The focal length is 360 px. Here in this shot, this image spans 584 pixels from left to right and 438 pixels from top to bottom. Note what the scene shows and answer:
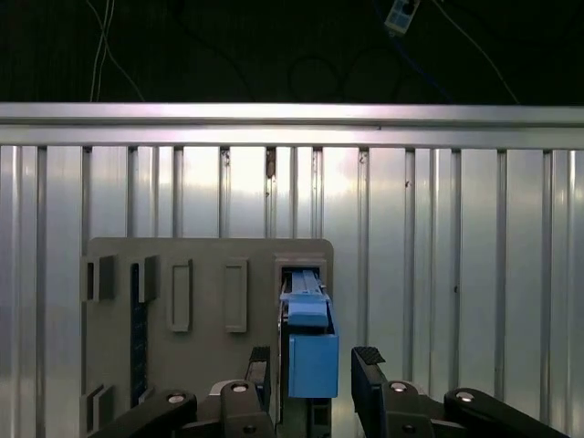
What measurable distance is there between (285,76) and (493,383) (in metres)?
1.038

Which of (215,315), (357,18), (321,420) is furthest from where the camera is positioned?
(357,18)

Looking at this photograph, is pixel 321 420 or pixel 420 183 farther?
pixel 420 183

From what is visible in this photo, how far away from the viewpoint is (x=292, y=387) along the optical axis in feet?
0.494

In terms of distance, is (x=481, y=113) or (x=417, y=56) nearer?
(x=481, y=113)

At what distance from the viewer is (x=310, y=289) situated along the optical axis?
0.655ft

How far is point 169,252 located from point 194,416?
0.213 m

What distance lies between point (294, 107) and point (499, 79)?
1.116 meters

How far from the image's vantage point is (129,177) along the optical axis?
31.5 centimetres

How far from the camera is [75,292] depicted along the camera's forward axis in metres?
0.313

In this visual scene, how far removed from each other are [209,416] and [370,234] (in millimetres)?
231

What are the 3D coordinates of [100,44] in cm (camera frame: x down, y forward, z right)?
(-57.6, 115.3, -60.8)

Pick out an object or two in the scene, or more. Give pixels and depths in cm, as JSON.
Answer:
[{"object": "grey holder", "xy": [201, 264], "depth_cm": 30.3}, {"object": "disk", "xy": [312, 360], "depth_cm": 15.1}]

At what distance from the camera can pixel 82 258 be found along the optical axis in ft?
0.925

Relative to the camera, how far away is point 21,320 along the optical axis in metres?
0.313

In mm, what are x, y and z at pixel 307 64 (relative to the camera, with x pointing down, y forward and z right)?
(-500, 1135, 54)

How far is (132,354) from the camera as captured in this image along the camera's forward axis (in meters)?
0.280

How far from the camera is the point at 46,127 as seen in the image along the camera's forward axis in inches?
12.35
